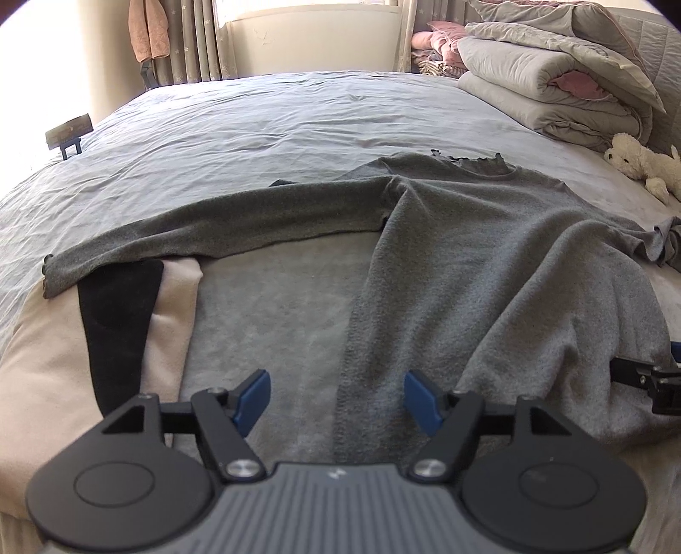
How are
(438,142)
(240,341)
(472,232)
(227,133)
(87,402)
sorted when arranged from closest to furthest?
(87,402)
(240,341)
(472,232)
(438,142)
(227,133)

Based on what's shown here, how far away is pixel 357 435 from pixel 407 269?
130 millimetres

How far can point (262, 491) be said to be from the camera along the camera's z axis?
0.057m

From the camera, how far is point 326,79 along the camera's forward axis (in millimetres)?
1004

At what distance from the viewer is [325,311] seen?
0.218m

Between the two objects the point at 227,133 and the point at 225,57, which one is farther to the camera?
the point at 225,57

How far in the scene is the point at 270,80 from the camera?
41.43 inches

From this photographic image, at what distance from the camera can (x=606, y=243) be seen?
0.897 ft

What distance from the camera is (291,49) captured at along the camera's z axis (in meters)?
1.853

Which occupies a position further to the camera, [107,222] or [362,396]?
[107,222]

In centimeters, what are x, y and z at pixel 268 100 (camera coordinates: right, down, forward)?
(-18.3, -54.3, 73.1)

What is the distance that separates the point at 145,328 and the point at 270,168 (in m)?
0.282

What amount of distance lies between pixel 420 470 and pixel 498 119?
0.848 m

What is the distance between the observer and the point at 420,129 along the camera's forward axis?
1.699ft

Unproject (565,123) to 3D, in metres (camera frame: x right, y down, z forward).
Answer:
(0.603, -0.465, 0.577)

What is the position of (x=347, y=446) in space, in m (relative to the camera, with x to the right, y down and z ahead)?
(0.006, 0.076, 0.152)

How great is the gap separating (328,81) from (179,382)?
3.622 feet

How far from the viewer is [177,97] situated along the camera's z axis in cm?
102.2

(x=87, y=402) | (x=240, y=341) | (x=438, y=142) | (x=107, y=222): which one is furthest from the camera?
(x=438, y=142)

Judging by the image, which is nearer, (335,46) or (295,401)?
(295,401)

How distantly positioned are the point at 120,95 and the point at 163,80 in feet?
1.284

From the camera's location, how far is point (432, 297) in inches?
8.64

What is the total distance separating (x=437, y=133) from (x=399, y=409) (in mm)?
525
